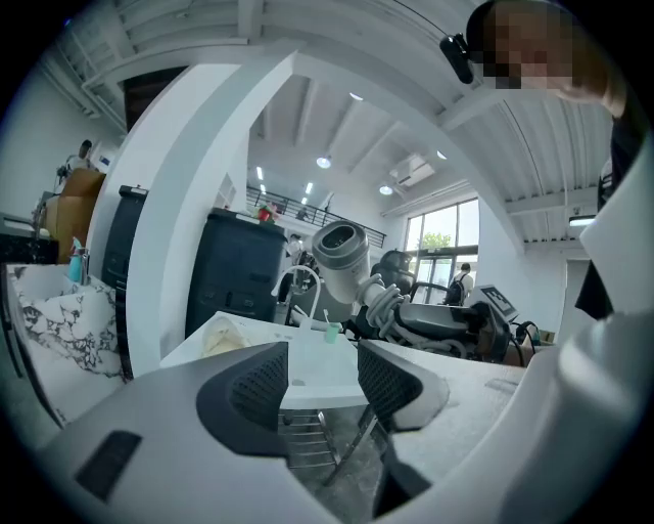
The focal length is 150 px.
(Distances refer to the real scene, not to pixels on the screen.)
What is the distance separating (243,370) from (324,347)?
0.772 meters

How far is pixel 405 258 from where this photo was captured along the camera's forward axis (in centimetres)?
129.2

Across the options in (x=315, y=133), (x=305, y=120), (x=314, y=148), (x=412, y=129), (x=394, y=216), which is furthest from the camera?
(x=394, y=216)

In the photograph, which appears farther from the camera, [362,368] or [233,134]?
[233,134]

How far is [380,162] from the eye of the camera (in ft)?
16.823

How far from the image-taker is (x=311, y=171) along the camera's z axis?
5806mm

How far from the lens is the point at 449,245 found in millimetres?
4489

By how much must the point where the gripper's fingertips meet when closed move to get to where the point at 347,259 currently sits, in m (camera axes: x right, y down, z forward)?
(0.019, -0.058, 0.069)

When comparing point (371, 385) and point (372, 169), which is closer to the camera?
point (371, 385)

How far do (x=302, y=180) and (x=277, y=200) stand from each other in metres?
1.356

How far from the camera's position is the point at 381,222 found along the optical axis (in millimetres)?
7206

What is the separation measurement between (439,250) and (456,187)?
2.195 m

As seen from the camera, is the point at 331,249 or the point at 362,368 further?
the point at 331,249

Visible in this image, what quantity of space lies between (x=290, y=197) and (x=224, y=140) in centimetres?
626.0

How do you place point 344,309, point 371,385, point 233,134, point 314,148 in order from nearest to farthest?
1. point 371,385
2. point 233,134
3. point 344,309
4. point 314,148

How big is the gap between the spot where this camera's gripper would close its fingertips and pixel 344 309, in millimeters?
979

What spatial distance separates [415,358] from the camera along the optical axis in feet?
0.233

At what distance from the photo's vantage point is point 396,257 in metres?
1.295

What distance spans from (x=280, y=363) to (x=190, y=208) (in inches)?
30.02

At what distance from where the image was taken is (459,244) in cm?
409.3

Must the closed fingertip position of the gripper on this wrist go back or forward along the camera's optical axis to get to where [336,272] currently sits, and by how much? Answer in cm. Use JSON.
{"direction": "forward", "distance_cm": 7.8}

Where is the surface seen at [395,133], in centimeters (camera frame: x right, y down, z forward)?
(219.9, -400.0, 369.3)

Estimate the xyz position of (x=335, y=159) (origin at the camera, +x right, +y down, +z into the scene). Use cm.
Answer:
(44.5, -421.1, 556.5)

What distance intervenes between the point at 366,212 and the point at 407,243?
2.371m

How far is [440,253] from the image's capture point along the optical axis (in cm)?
472.6

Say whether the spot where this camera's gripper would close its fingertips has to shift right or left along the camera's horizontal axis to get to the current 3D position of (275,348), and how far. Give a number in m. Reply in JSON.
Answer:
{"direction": "left", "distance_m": 0.043}

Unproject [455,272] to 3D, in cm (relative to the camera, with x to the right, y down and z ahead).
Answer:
(424.0, 31.6, 414.5)
